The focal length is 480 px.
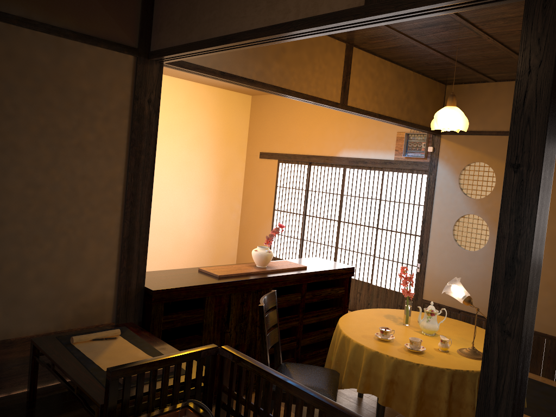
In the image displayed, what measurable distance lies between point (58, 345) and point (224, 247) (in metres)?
5.62

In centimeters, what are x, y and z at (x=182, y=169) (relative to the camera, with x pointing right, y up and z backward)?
(-148, 39, -745)

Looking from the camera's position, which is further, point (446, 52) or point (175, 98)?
point (175, 98)

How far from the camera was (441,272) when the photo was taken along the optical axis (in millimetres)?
5707

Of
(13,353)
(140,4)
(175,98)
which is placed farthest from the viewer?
(175,98)

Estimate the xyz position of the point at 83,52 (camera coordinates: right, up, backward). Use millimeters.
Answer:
(-1121, 819, -2772)

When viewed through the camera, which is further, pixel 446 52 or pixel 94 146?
pixel 446 52

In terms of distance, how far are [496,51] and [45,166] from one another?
371 centimetres

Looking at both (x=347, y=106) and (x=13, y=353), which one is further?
(x=347, y=106)

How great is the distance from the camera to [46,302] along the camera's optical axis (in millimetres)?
2774

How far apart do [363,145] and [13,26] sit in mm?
4797

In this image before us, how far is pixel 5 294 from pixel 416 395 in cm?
248

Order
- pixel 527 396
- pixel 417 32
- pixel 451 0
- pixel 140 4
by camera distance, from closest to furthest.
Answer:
1. pixel 451 0
2. pixel 140 4
3. pixel 417 32
4. pixel 527 396

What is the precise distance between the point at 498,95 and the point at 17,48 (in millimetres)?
4718

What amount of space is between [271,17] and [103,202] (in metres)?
1.53

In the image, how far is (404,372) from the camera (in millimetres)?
3075

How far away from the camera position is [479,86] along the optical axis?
5.47m

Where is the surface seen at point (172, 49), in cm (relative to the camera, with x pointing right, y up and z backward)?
(-62, 86, -284)

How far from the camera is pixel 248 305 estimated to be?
3.75 meters

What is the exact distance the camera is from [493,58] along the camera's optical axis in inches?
175

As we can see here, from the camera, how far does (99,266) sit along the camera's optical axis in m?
2.97

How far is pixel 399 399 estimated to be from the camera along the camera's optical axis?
3089 millimetres

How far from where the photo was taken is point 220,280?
3568mm
